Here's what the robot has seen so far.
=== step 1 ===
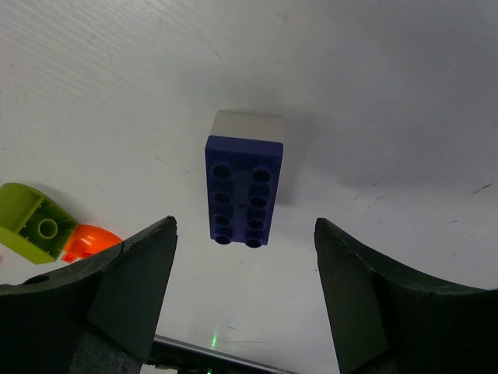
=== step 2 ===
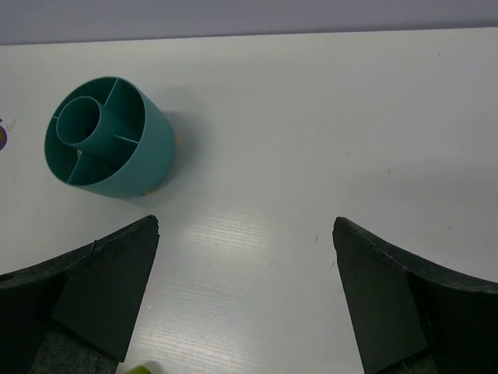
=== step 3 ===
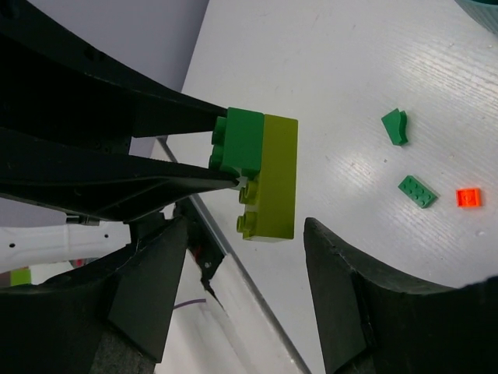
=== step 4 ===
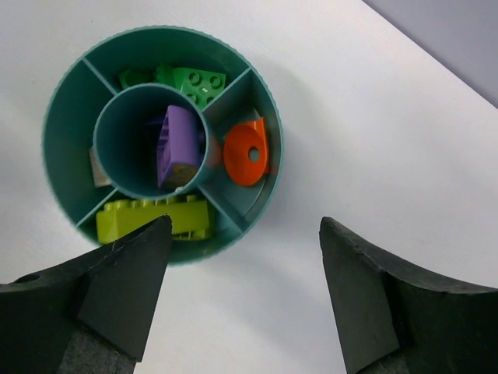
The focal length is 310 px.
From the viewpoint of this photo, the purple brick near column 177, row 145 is 0.160 m away.
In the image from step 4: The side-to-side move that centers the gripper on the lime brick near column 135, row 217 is 0.064 m left.
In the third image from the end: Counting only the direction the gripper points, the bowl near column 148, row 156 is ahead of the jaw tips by 0.182 m.
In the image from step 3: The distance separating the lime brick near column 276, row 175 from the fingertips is 0.028 m.
